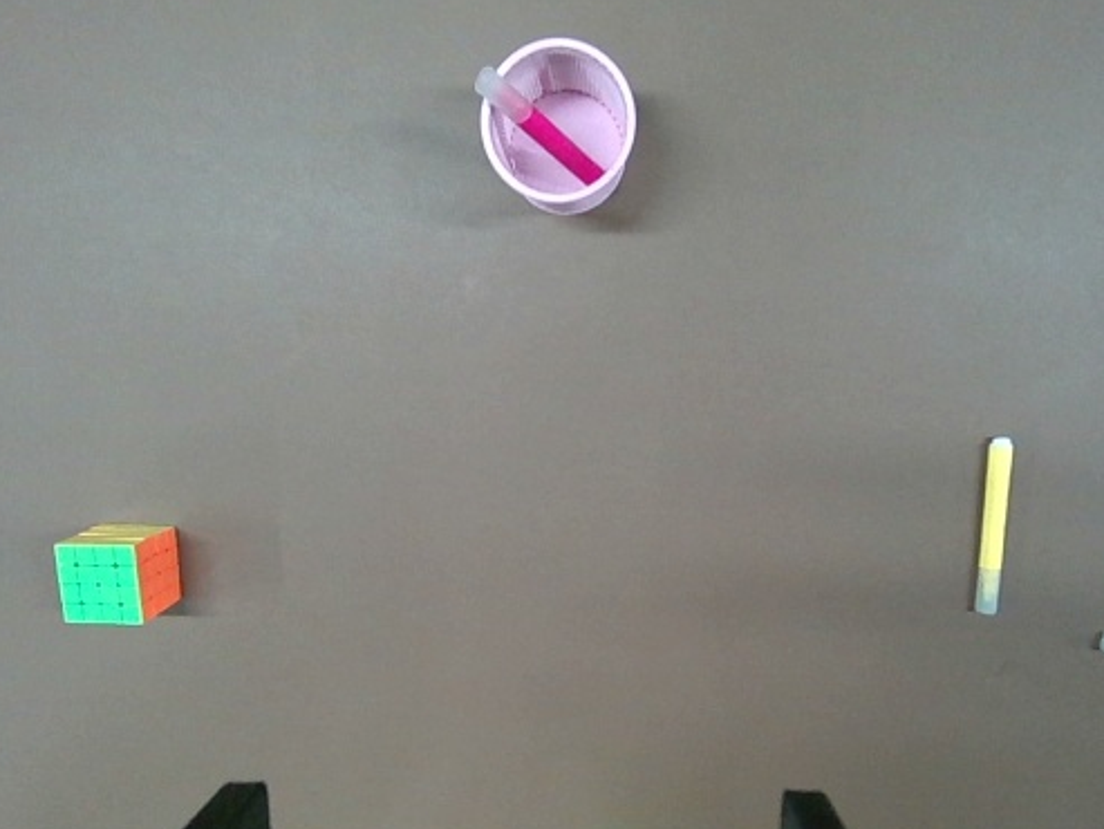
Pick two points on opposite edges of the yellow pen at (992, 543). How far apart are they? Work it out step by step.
Real size: about 13.2 cm
Opposite edges: (986, 615), (1002, 438)
Size in the image = sqrt((1002 - 986)^2 + (615 - 438)^2) = 178 px
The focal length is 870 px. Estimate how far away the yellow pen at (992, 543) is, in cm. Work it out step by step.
Distance = focal length * real size / size in the image = 870 * 13.2 / 178 = 64.5 cm
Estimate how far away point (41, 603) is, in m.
0.68
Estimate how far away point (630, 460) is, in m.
0.64
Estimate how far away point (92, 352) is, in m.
0.64
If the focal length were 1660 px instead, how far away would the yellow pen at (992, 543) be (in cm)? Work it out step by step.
Distance = focal length * real size / size in the image = 1660 * 13.2 / 178 = 123.1 cm
